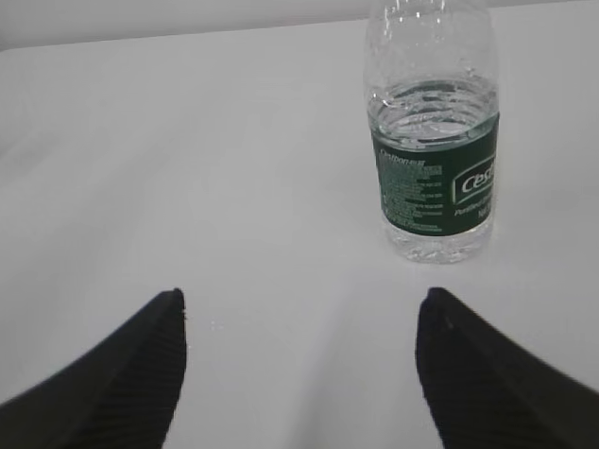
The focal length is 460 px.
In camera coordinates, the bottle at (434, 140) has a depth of 20.2 cm.
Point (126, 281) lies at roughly 30.5 cm from the camera.
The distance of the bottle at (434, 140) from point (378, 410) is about 12.2 cm.
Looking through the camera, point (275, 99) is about 44.4 cm away.
